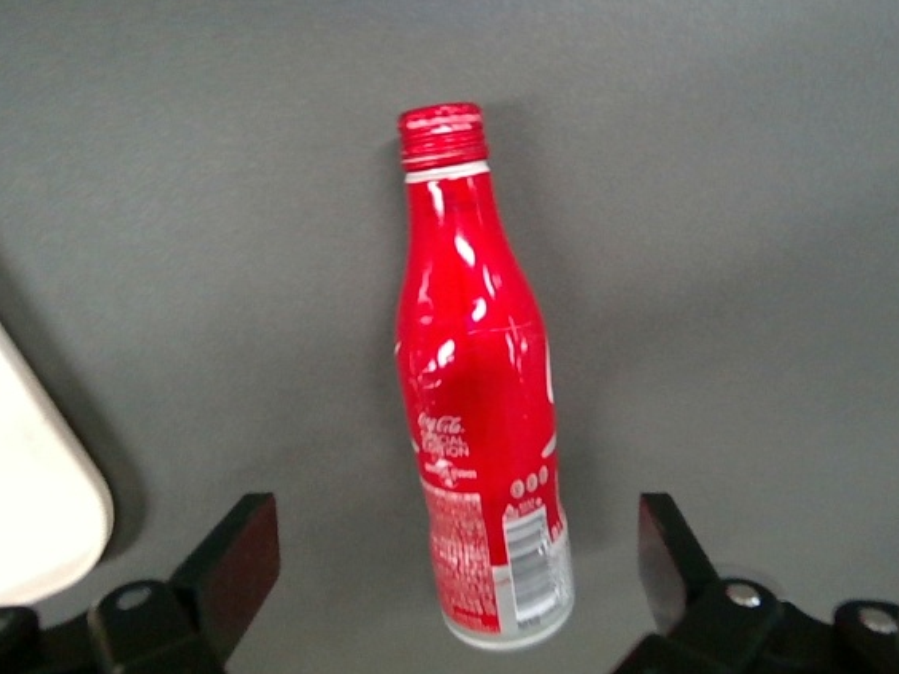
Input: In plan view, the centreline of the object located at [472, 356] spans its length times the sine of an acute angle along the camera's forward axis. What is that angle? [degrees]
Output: approximately 81°
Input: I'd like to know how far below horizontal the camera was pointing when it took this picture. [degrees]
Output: approximately 73°
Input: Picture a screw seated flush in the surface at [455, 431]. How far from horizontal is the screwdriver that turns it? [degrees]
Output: approximately 73°
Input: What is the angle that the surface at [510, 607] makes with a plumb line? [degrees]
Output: approximately 87°
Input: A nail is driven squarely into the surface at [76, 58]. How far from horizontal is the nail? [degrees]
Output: approximately 90°
